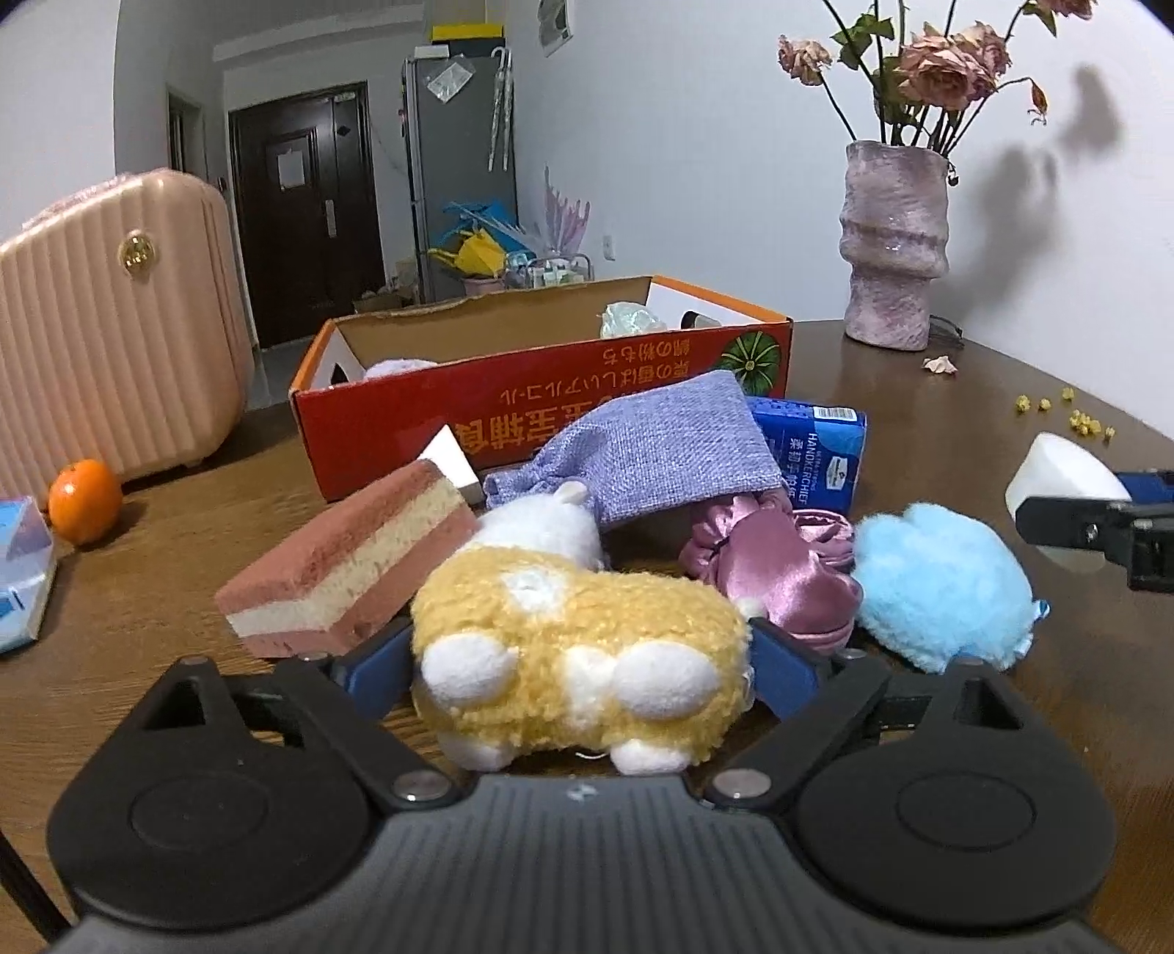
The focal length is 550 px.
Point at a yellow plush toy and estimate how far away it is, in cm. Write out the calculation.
Location: (536, 650)
Opposite edges: (414, 624), (749, 631)
Size in pixels = √((749 - 414)² + (631 - 624)²) = 335 px
True size ≈ 7.9 cm
Depth = focal length × true size / size in pixels = 550 × 7.9 / 335 = 13.0 cm
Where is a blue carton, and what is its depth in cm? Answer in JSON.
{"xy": [817, 445], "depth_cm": 25.1}
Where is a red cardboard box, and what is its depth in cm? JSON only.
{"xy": [527, 365], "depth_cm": 30.6}
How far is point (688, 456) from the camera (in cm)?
21.9
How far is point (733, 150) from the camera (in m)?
1.033
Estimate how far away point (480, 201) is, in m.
2.613
